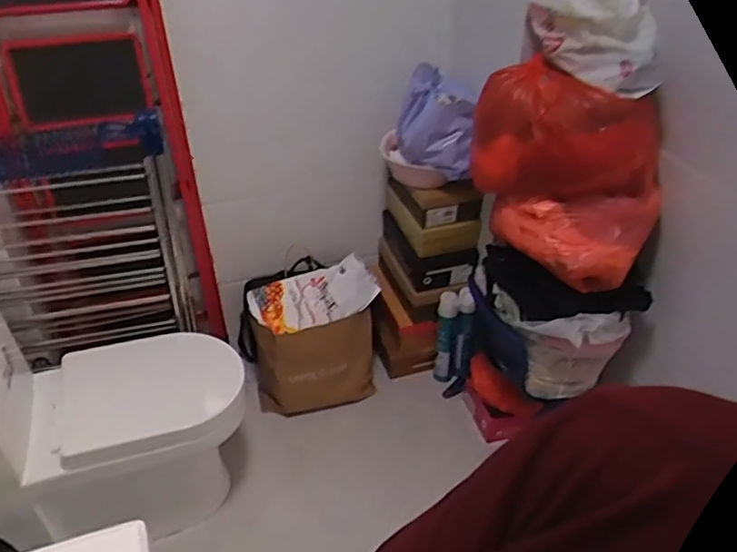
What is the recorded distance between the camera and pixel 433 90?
154.7cm

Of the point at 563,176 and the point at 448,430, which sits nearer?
the point at 563,176

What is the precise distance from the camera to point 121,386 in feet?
5.046

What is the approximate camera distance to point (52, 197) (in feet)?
4.597

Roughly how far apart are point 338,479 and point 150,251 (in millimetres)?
817

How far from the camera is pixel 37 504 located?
50.92 inches

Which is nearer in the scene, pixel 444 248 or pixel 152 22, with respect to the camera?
pixel 152 22

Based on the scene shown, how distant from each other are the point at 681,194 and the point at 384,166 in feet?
2.433

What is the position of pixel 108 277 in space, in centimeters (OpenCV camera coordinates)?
(-62.0, 0.3, 150.2)

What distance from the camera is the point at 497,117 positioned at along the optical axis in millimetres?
1287

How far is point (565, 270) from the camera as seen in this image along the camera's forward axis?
4.475 ft

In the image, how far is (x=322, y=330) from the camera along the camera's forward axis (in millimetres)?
1708

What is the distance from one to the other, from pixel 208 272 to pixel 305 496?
26.64 inches

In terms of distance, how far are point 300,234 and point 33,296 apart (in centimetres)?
70.8

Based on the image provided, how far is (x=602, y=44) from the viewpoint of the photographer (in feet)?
4.181

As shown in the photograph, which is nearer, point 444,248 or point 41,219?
point 41,219

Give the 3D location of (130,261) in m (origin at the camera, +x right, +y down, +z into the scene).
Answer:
(-0.560, -0.033, 1.482)

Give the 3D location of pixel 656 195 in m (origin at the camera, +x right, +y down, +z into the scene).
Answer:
(0.648, -0.181, 1.419)

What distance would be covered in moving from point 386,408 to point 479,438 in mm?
288

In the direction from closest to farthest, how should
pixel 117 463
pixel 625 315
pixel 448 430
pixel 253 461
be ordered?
pixel 117 463
pixel 625 315
pixel 253 461
pixel 448 430

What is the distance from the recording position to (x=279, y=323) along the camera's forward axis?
1.695 meters

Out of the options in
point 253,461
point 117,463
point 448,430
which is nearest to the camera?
point 117,463

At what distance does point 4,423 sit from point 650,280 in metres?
1.459
